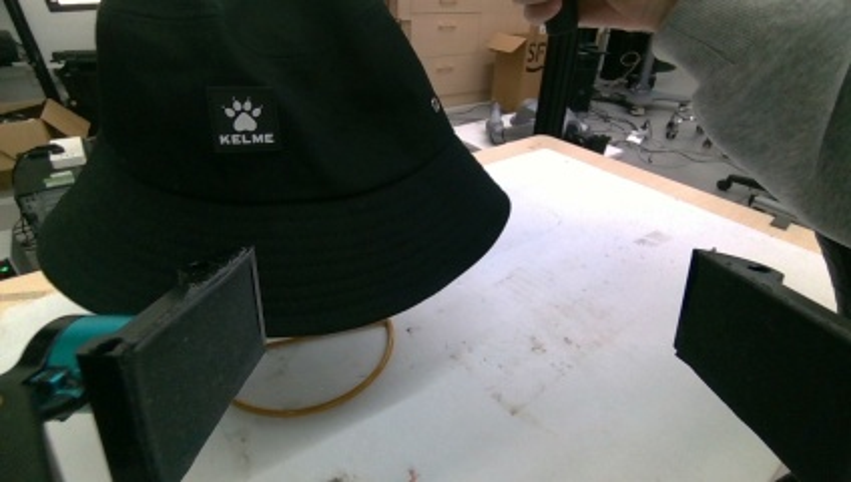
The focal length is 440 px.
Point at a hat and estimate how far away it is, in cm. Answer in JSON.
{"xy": [279, 147], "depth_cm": 21.8}
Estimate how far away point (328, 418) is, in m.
0.33
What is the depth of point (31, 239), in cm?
146.1
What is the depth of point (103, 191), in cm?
23.2
